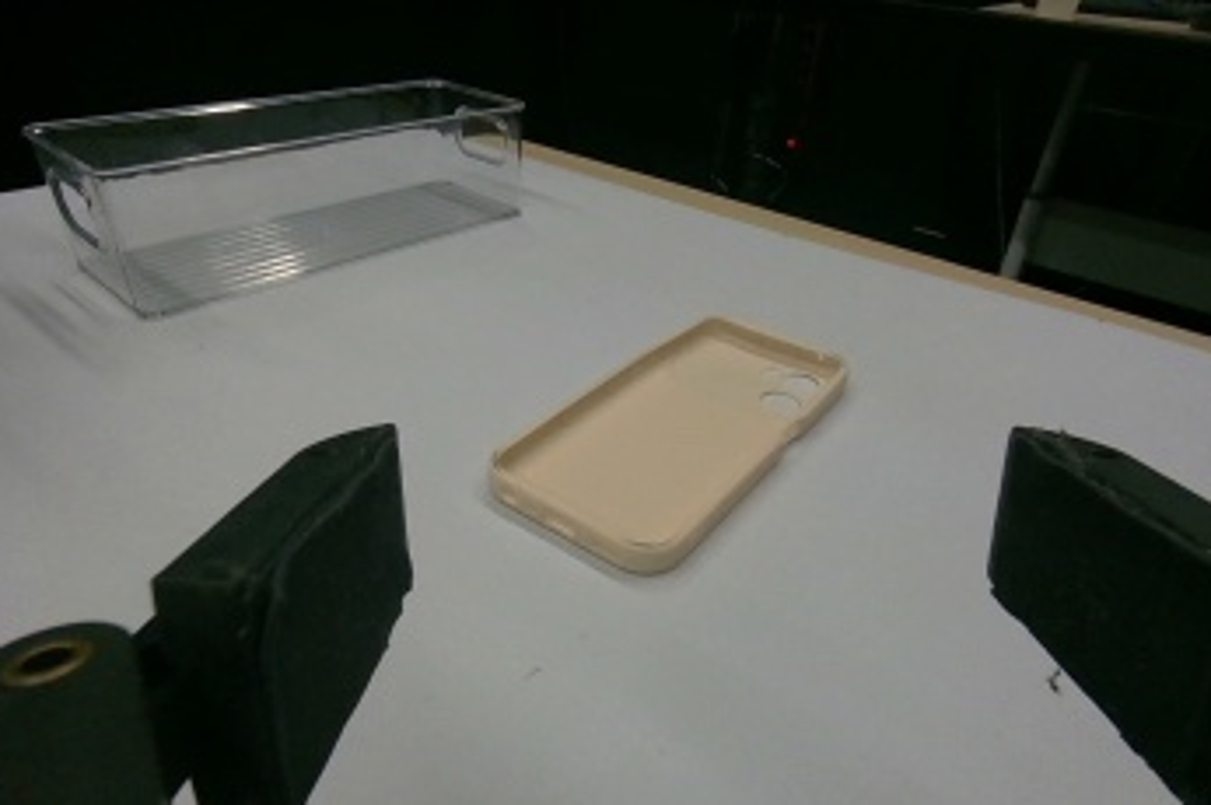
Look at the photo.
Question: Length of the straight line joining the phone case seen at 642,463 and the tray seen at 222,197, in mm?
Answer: Just about 256 millimetres.

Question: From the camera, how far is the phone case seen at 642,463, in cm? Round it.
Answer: Somewhere near 30 centimetres.

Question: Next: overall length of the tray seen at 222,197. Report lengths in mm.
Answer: Maybe 257 millimetres.

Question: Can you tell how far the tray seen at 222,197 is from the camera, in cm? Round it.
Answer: 38 centimetres, roughly.

